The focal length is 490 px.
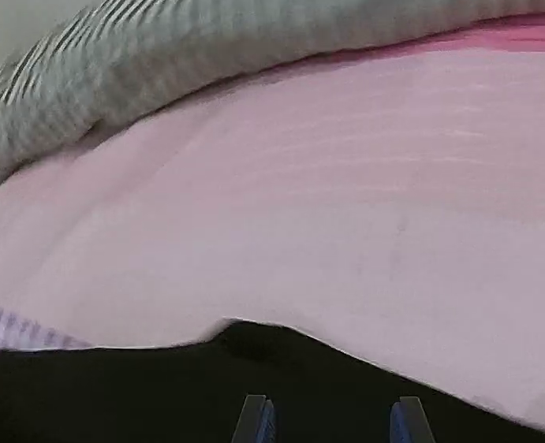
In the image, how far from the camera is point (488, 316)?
19.0 centimetres

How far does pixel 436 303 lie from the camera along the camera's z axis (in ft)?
0.67

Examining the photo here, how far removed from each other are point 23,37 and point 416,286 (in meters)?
0.73

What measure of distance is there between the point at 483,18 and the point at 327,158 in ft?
0.48

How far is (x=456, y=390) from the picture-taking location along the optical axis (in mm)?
179

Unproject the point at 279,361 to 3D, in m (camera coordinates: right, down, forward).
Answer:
(0.003, 0.063, 0.214)

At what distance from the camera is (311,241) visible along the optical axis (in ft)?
0.86

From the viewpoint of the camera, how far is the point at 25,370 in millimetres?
285

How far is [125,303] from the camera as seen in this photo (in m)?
0.32

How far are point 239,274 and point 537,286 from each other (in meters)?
0.16

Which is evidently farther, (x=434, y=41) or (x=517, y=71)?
(x=434, y=41)

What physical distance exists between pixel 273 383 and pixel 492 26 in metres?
0.27

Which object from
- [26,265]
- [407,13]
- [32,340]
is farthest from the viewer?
[26,265]

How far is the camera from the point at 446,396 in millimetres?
175

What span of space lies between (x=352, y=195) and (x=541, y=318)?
0.12 m

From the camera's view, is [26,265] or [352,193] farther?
[26,265]

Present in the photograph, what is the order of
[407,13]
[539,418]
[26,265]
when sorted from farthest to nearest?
[26,265] > [407,13] > [539,418]

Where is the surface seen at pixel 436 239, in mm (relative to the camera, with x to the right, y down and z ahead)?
(78, 8, 224)

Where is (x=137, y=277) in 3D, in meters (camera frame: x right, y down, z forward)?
(-0.092, 0.036, 0.322)

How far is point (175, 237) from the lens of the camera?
324 mm

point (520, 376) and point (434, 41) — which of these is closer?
point (520, 376)

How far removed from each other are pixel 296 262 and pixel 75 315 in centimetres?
18.5

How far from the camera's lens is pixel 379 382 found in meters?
0.19
